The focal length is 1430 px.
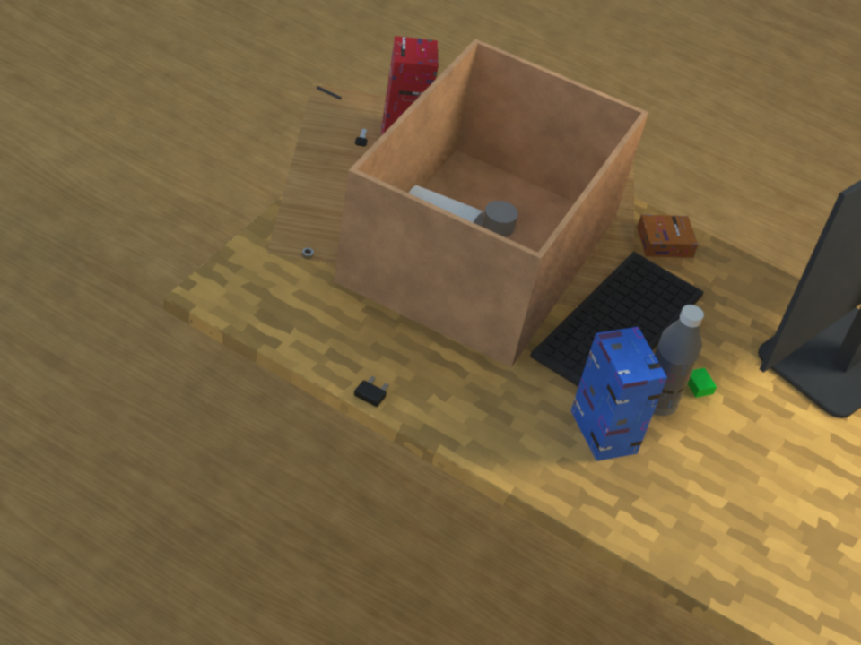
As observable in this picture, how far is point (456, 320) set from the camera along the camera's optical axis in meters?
2.076

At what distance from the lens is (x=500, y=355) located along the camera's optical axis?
2.077 meters

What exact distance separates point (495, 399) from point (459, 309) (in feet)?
0.461

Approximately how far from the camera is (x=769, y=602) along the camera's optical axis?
6.098 ft

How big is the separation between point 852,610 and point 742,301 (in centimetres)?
56.4

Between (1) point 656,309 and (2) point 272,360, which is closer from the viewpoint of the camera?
(2) point 272,360

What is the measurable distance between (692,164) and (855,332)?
152.6 centimetres

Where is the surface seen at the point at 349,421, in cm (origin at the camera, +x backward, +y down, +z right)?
(-284.6, 19.7, -16.1)

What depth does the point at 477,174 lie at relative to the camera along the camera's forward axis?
2.372m

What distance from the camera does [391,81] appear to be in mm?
2272

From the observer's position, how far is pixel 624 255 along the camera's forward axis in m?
2.287

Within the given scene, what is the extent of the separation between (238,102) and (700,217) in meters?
1.153

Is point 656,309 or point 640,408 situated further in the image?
point 656,309

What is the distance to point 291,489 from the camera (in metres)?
2.710

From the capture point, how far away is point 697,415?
6.791 feet

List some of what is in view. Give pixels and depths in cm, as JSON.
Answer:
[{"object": "keyboard", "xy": [614, 308], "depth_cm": 217.9}, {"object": "cylinder", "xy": [500, 218], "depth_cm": 225.4}]

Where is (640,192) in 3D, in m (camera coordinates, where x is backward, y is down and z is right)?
(-3.476, -0.316, 0.510)

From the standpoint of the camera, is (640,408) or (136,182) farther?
(136,182)
